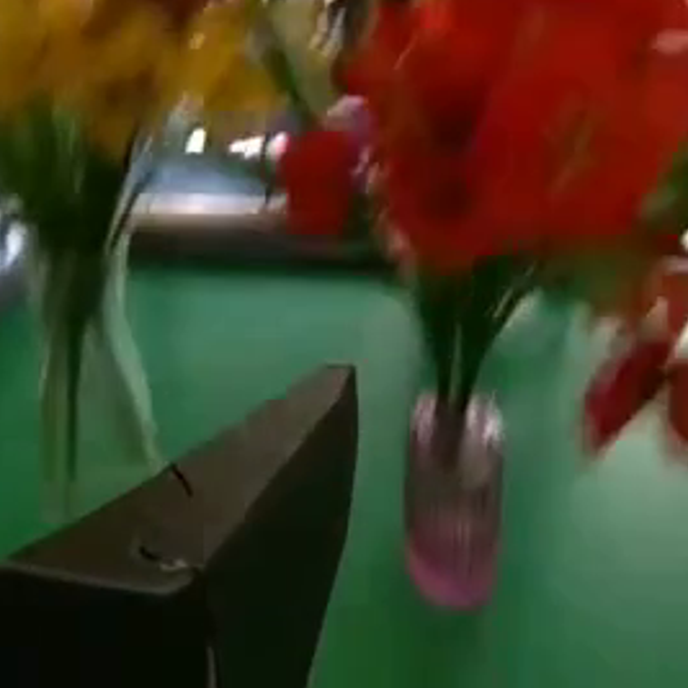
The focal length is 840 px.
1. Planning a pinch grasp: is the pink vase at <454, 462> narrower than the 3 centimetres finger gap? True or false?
False.
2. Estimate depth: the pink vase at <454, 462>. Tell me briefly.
In this image, the depth of the pink vase at <454, 462> is roughly 36 centimetres.
